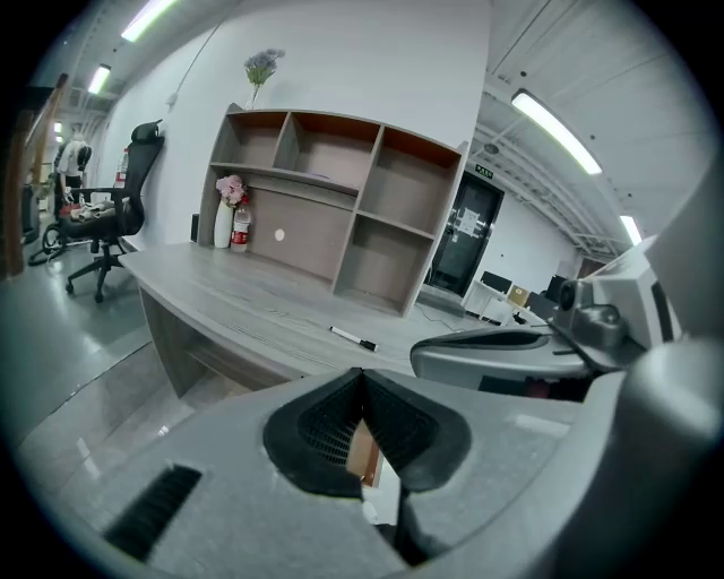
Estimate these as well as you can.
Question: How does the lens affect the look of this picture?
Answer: It gives a wide fisheye view with curved lines and dark corners.

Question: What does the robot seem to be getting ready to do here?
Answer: Pick up the marker

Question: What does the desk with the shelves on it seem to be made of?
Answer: Wood

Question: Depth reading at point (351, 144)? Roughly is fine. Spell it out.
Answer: Fifty-one centimetres.

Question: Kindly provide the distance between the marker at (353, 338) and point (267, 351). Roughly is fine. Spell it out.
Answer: Eighteen centimetres.

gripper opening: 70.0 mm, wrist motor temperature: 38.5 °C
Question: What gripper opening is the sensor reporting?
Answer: The gripper opening is reported as 70.0 mm.

